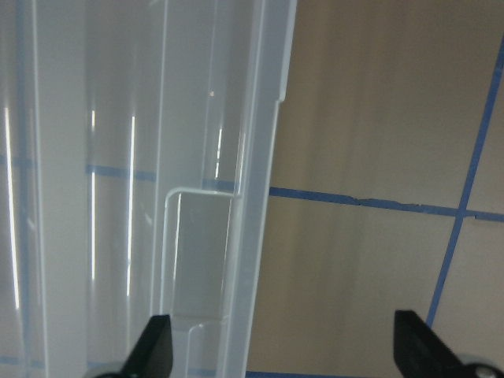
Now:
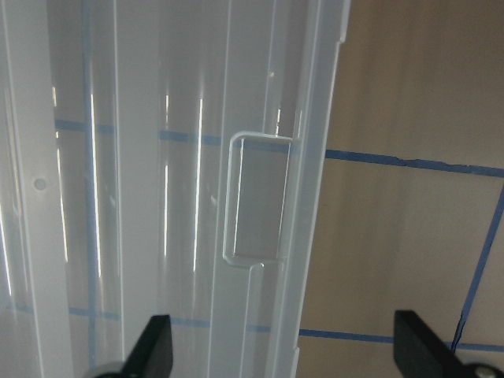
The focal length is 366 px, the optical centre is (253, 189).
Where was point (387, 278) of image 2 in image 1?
[344, 317]
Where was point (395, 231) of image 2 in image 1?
[351, 269]
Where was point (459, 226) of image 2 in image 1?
[413, 264]
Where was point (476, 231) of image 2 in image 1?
[429, 268]
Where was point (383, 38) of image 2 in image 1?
[336, 81]
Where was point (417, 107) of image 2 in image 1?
[369, 148]
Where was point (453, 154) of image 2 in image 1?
[405, 194]
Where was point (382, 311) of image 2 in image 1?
[340, 350]
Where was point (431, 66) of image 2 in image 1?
[381, 109]
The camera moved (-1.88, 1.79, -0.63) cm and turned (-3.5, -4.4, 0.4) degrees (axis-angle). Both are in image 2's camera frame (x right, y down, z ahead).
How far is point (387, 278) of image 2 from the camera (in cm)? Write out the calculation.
Same point in image 1: (344, 317)
Lens distortion: small
Corrected for the turn = (344, 317) rotated by (3.5, 4.4, -0.4) degrees = (373, 294)
Shift in y = 294 - 278 = 16 px
Pixels from centre = 294 - 189 = 105 px
Depth = (focal length * move down - pixels from centre * move ahead) / shift = (366 * 1.79 - 105 * (-0.63)) / 16 = (655.14 - (-66.15)) / 16 = 721.29 / 16 = 45.1 cm
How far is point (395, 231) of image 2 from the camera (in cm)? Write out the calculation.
Same point in image 1: (351, 269)
Lens distortion: small
Corrected for the turn = (351, 269) rotated by (3.5, 4.4, -0.4) degrees = (381, 247)
Shift in y = 247 - 231 = 16 px
Pixels from centre = 247 - 189 = 58 px
Depth = (focal length * move down - pixels from centre * move ahead) / shift = (366 * 1.79 - 58 * (-0.63)) / 16 = (655.14 - (-36.54)) / 16 = 691.68 / 16 = 43.2 cm
